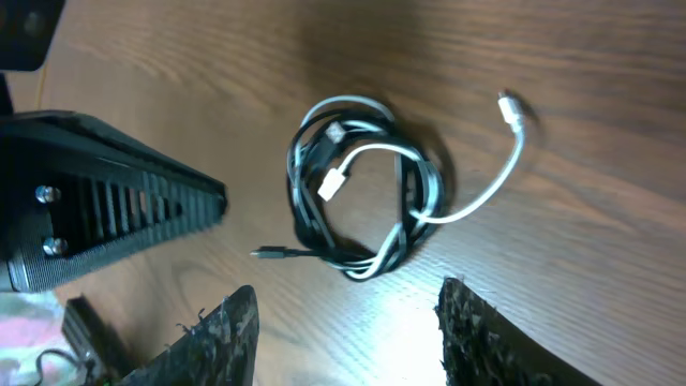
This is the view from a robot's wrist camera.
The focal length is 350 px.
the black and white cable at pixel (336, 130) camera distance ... 26.7 cm
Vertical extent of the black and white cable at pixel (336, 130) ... 1.9 cm
